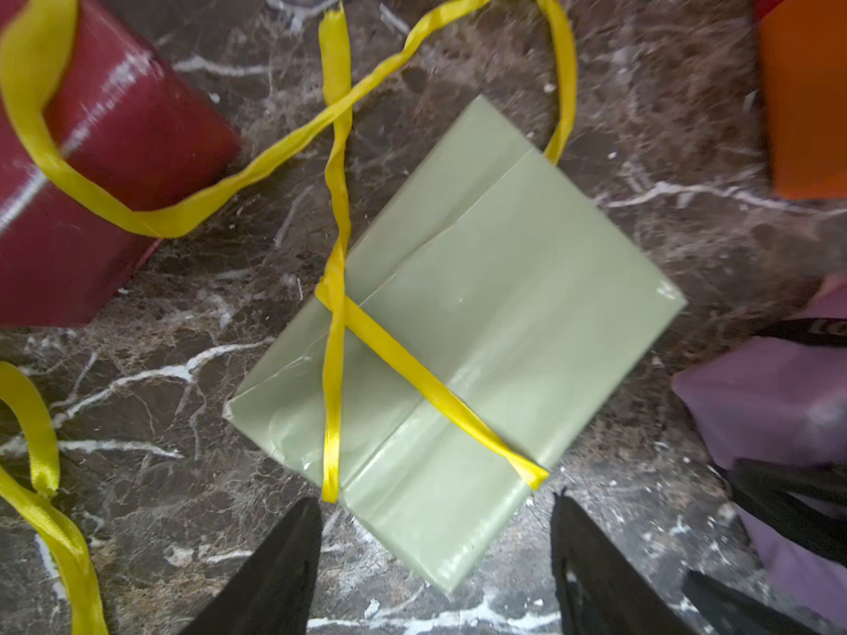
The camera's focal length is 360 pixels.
Horizontal side of the olive green box at pixel (480, 329) where the fingertips appear: left
Best lateral move for the gripper to clear the yellow ribbon at pixel (335, 385): right.
In image terms, the vertical direction the yellow ribbon at pixel (335, 385) must move to reach the dark red box at pixel (49, 246) is up.
Horizontal side of the fingertips where the dark red box at pixel (49, 246) appears: left
